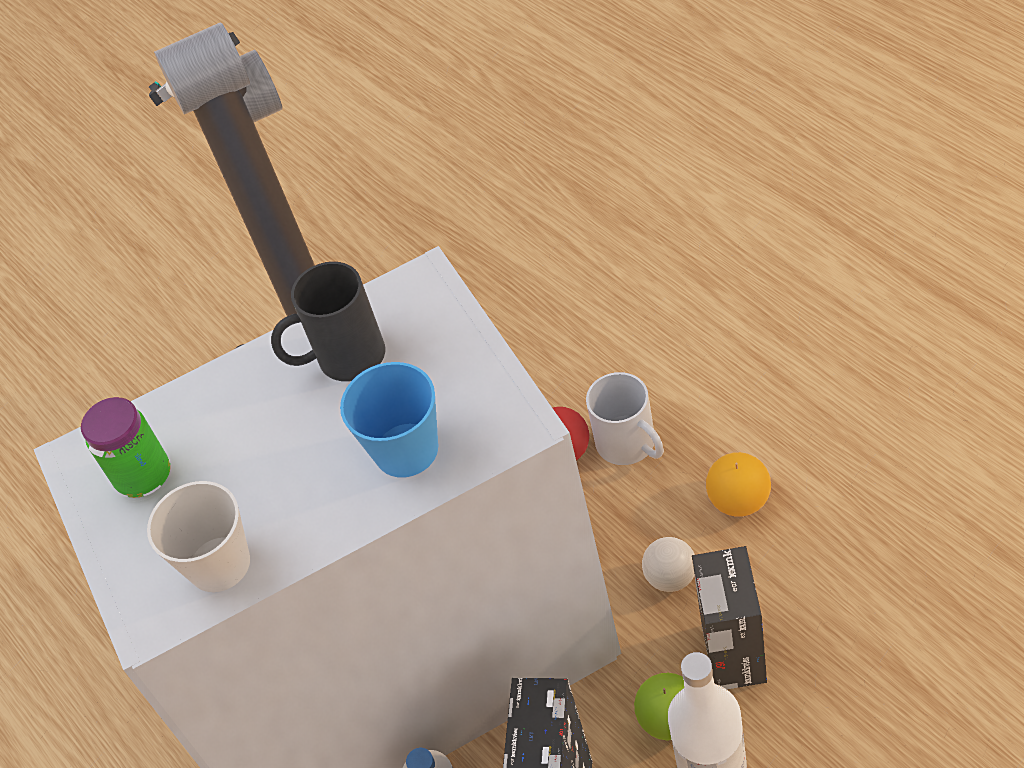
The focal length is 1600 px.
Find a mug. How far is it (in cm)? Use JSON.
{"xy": [619, 405], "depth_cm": 211.4}
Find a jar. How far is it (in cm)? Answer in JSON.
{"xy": [125, 447], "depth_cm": 153.3}
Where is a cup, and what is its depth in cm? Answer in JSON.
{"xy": [391, 413], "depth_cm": 158.0}
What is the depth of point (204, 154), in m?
2.579
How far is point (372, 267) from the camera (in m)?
2.372
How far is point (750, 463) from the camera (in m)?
1.976
